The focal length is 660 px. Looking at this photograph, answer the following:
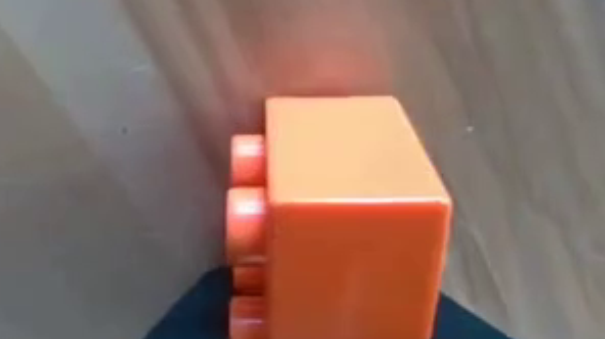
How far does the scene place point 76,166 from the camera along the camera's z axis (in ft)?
0.32

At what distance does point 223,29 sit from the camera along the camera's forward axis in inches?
3.71

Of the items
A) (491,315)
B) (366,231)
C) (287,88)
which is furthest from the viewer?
(491,315)

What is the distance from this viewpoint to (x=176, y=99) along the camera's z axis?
0.10 meters

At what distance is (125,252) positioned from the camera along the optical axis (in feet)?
0.35

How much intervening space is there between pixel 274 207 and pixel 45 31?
43 millimetres

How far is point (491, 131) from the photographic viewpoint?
112 millimetres

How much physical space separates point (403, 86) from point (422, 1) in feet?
0.04

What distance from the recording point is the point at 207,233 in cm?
10.8

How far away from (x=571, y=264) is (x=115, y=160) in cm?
8.6

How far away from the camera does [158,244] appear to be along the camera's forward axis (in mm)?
107

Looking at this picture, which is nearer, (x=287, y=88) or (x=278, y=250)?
(x=278, y=250)

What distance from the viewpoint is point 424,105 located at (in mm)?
107

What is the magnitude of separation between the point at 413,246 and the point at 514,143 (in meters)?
0.05

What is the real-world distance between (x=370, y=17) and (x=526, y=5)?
0.079ft

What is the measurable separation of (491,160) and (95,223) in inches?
2.61

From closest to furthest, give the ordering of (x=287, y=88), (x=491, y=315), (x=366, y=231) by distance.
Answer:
(x=366, y=231) < (x=287, y=88) < (x=491, y=315)

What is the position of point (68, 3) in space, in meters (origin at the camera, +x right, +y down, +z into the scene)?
(-0.032, -0.023, 0.088)

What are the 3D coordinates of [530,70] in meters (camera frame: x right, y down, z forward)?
(0.035, -0.016, 0.108)

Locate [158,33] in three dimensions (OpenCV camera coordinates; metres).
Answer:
(-0.020, -0.019, 0.092)

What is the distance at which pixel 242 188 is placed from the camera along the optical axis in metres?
0.09

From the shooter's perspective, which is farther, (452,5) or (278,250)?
(452,5)
